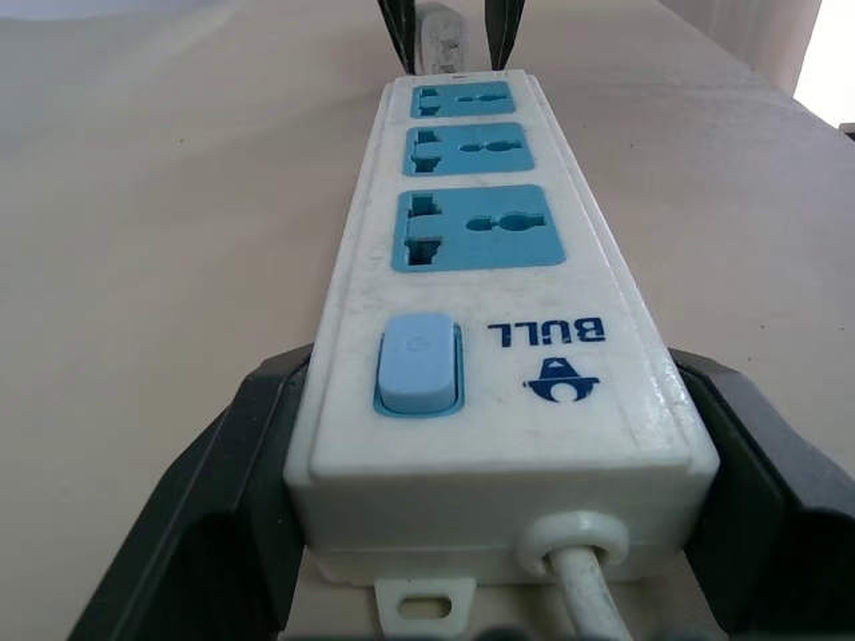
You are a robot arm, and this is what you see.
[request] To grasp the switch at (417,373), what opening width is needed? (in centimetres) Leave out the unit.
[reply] 1.0
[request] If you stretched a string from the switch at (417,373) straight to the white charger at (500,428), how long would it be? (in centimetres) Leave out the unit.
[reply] 1.3
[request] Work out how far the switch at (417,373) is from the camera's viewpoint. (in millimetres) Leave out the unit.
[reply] 72
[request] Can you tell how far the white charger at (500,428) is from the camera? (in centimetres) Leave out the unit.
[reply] 6.9
